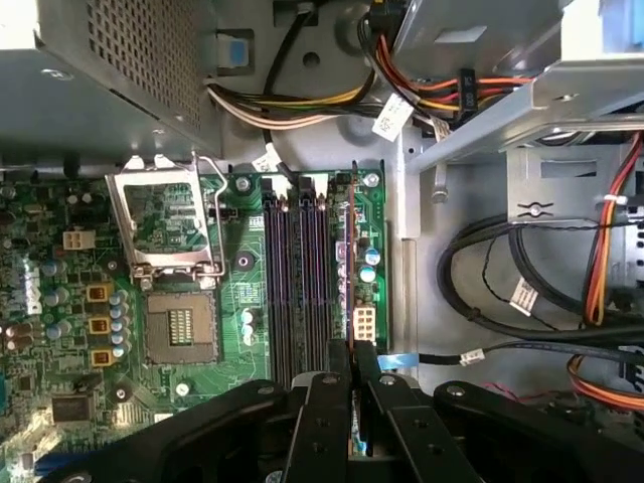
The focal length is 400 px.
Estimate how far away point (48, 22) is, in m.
0.082
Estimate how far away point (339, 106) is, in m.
0.220
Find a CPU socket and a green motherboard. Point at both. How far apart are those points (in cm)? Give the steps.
CPU socket: at (172, 323), depth ≈ 22.7 cm
Green motherboard: at (59, 333), depth ≈ 22.0 cm
Gap in the image plane ≈ 6.1 cm
Depth gap = 22.7 - 22.0 = 0.7 cm
Total distance = sqrt(gap in the image plane^2 + depth gap^2) = sqrt(6.1^2 + 0.7^2) = 6.1 cm
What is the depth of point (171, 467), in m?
0.081
